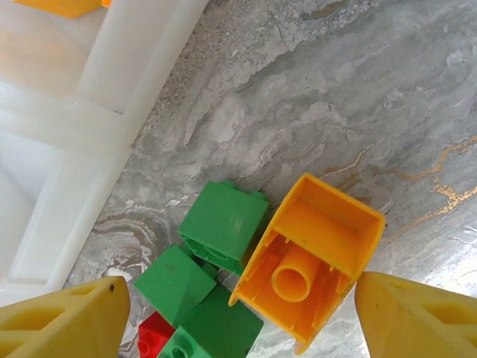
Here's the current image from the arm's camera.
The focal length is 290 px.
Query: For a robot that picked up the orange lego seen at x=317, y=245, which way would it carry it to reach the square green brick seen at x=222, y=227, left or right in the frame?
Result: left
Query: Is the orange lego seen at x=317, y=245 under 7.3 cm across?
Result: yep
